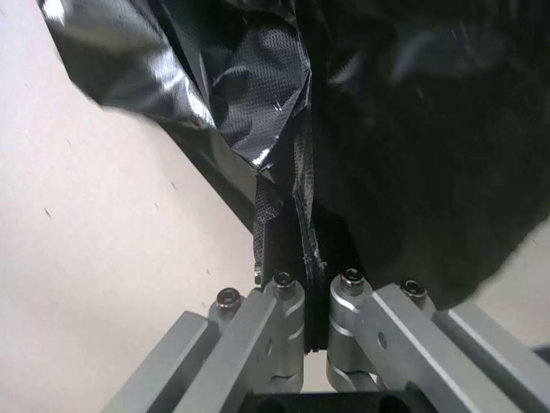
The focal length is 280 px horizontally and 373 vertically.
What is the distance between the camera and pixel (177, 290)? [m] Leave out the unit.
0.427
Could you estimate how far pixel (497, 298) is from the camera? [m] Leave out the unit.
0.389
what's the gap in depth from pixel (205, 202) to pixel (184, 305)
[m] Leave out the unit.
0.121
